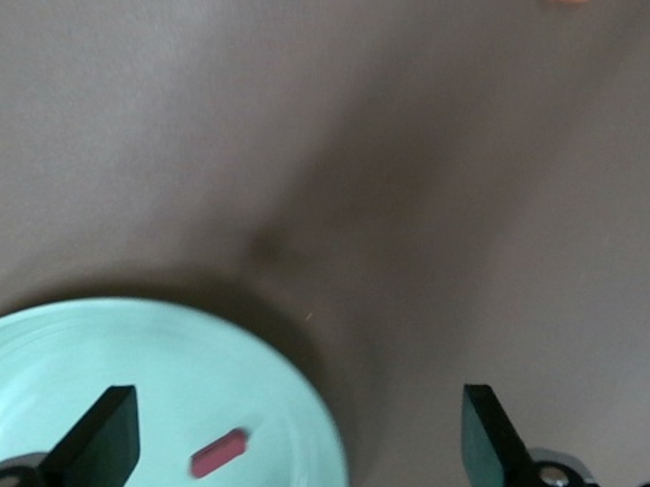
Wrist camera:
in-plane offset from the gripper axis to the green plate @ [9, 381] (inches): left: 4.9, then down: 0.9
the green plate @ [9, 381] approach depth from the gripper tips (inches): 2.3
